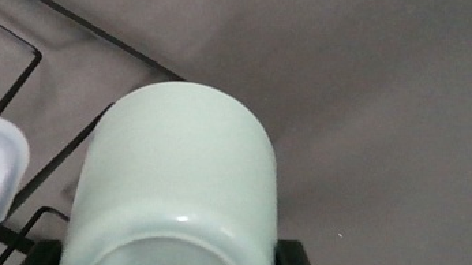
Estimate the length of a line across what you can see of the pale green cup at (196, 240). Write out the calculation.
Physical size ≈ 5.4 cm
Edge pixels: (70, 221), (275, 253)
Apparent size = √((275 − 70)² + (253 − 221)²) = 207 px
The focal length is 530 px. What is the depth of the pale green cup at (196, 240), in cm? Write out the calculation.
Distance from the camera = focal length × physical size / apparent size = 530 × 5.4 / 207 = 13.8 cm
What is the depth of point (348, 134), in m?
0.298
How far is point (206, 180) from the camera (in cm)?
14.0
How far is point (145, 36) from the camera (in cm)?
27.6
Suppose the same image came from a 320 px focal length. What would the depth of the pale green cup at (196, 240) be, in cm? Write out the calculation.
Distance from the camera = focal length × physical size / apparent size = 320 × 5.4 / 207 = 8.3 cm
